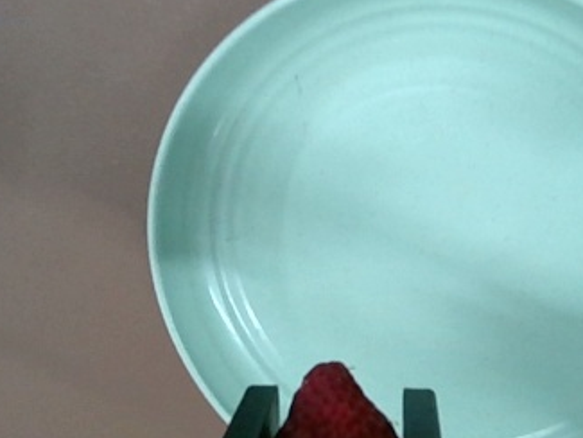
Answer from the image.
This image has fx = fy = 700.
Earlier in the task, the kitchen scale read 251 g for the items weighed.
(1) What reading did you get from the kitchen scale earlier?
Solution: 251 g
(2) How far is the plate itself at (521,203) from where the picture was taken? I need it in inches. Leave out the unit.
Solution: 8.9
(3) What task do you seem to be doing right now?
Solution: I seem to be moving a red object held in my gripper to or from a plate.
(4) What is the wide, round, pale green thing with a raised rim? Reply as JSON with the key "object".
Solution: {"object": "plate"}
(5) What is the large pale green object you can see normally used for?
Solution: Serving or holding food
